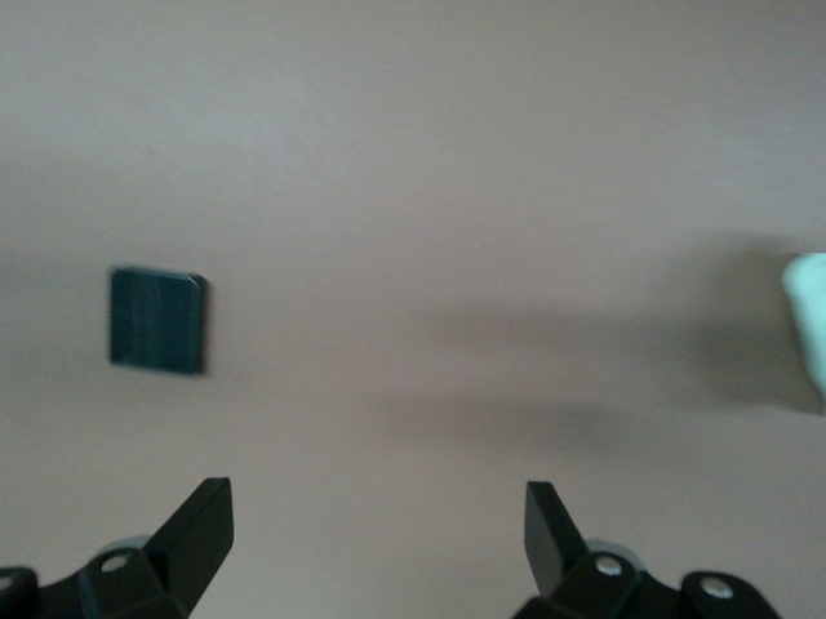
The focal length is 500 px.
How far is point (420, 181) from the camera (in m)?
0.382
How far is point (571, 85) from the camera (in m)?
0.365
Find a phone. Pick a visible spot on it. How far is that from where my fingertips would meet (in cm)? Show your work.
Where the fingertips would meet: at (383, 493), depth ≈ 16.4 cm
Phone: at (156, 320), depth ≈ 39.7 cm
Ahead = object depth − fingertip depth = 39.7 − 16.4 = 23.3 cm
Right of the fingertips ≈ -19.7 cm
Down from the fingertips ≈ -5.3 cm
Total distance = √(ahead² + right² + down²) = √(23.3² + (-19.7)² + (-5.3)²) = 31.0 cm
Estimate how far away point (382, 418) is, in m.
0.417
